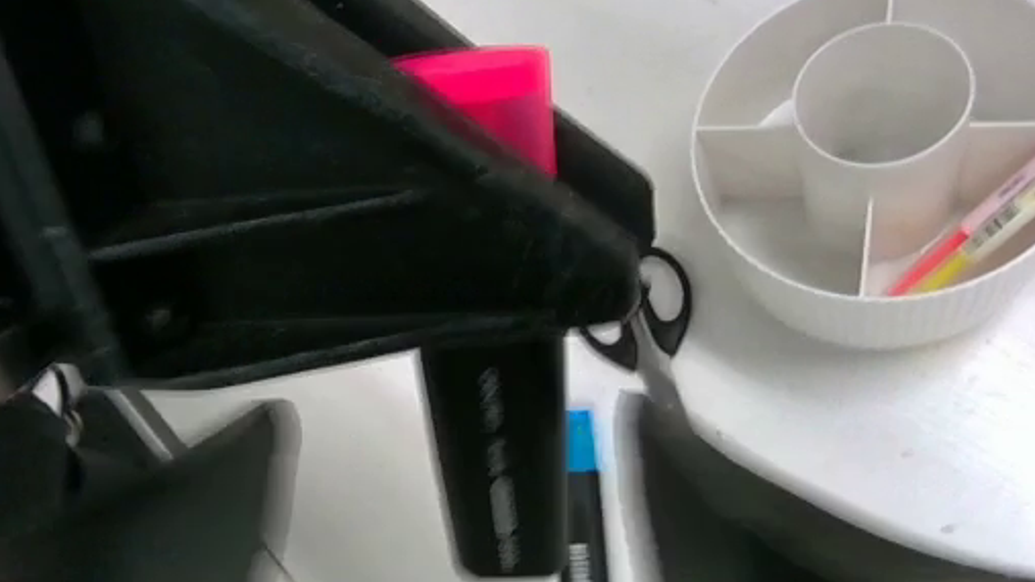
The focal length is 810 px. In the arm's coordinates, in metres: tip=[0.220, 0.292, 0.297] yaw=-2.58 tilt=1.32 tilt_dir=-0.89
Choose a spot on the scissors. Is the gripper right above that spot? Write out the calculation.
Scissors: pixel (664, 333)
Going straight down, the gripper lands at: (455, 414)
Error right in the image ≈ -0.012 m, ignoring height (the point only appears right of the landing spot because of the viewpoint)
Error up in the image ≈ 0.114 m
Image right, in the arm's axes = (cos(yaw), sin(yaw)) = (cos(-2.58), sin(-2.58)) = (-0.846, -0.533)
Image up, in the arm's axes = (-sin(yaw), cos(yaw)) = (0.533, -0.846)
Move = error right · image right + error up · image up = -0.012 · (-0.846, -0.533) + 0.114 · (0.533, -0.846) = (0.071, -0.090) m
Goal = tip + move = (0.220, 0.292) + (0.071, -0.090) = (0.291, 0.202) m
Length of the move = √(0.071² + (-0.090)²) = 0.115 m
Lined up (within 0.02 m)? 0.115 ≥ 0.02, so no
